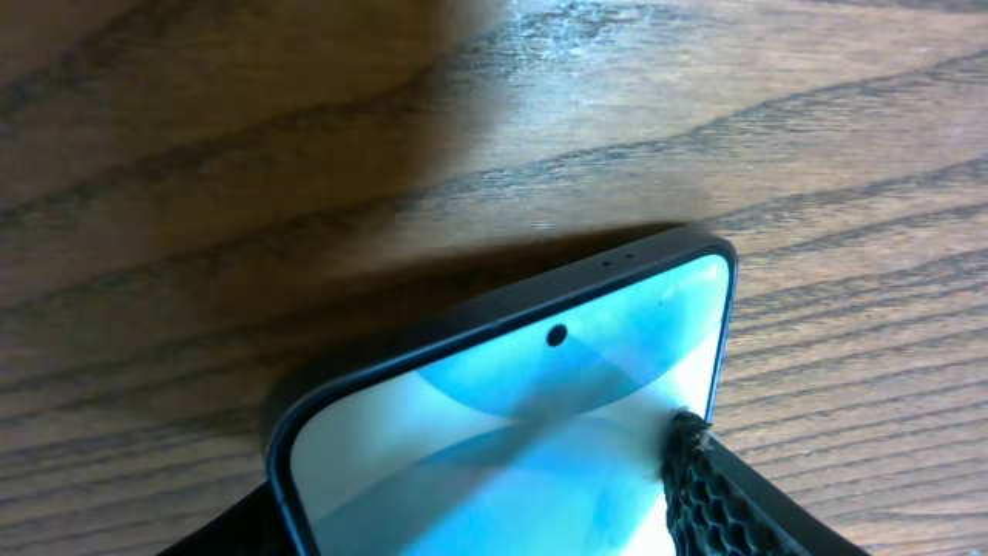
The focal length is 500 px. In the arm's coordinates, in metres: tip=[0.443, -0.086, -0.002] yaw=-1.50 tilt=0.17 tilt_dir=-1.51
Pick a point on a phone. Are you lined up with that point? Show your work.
Phone: pixel (465, 442)
Where the gripper would land: (490, 456)
Offset right in the image ~ -0.006 m
Offset up in the image ~ 0.013 m
Image right, in the arm's axes = (cos(yaw), sin(yaw)) = (cos(-1.50), sin(-1.50)) = (0.071, -0.997)
Image up, in the arm's axes = (-sin(yaw), cos(yaw)) = (0.997, 0.071)
Move = offset right * image right + offset up * image up = -0.006 * (0.071, -0.997) + 0.013 * (0.997, 0.071) = (0.013, 0.007) m
Goal = tip + move = (0.443, -0.086) + (0.013, 0.007) = (0.456, -0.079) m
Length of the move = sqrt(0.013**2 + 0.007**2) = 0.015 m
Lined up (within 0.02 m)? 0.015 < 0.02, so yes
